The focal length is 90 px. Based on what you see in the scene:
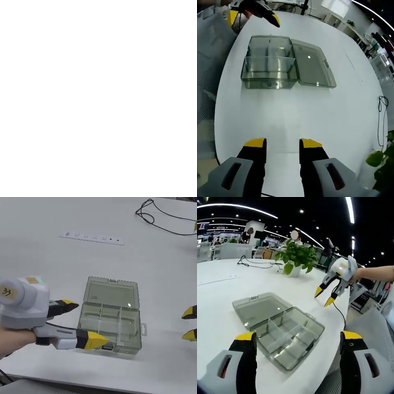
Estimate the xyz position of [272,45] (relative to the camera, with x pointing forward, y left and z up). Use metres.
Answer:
(0.235, 0.067, 0.171)

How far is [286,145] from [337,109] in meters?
0.174

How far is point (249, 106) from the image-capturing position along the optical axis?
0.549ft

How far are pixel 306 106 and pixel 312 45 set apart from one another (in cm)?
21.4

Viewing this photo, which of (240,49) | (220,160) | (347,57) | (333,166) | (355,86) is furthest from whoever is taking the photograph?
(347,57)

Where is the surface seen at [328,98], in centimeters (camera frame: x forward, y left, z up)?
(24.0, -9.6, 0.0)

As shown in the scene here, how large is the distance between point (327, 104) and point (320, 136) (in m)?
0.090

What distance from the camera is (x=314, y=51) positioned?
0.262 metres

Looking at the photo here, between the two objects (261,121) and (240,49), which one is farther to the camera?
(240,49)

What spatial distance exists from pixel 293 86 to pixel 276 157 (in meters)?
0.170

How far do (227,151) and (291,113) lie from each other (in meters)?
0.170

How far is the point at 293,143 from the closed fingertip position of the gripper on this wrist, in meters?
0.058

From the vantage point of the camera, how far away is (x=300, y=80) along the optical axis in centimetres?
17.7

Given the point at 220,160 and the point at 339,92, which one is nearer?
the point at 220,160

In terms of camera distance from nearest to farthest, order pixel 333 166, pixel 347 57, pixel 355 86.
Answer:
pixel 333 166, pixel 355 86, pixel 347 57

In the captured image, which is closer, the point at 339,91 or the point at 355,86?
the point at 339,91

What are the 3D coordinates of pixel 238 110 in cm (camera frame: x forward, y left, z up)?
(15.6, 12.0, -2.5)

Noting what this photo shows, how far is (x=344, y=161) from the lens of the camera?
0.192 m

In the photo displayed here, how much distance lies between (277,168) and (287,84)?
187 mm

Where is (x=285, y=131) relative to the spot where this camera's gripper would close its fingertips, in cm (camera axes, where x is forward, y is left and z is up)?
(5.1, 0.5, -0.6)

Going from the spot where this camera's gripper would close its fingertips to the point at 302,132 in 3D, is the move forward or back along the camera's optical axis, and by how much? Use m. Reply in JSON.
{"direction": "forward", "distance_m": 0.061}

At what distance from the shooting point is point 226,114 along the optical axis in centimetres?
14.3

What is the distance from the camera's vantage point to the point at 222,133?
126mm

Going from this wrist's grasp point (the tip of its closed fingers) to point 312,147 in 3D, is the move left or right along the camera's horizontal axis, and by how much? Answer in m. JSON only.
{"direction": "right", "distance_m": 0.033}

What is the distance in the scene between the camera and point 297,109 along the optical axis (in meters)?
0.199

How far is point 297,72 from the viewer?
180 mm

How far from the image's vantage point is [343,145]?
0.207 metres
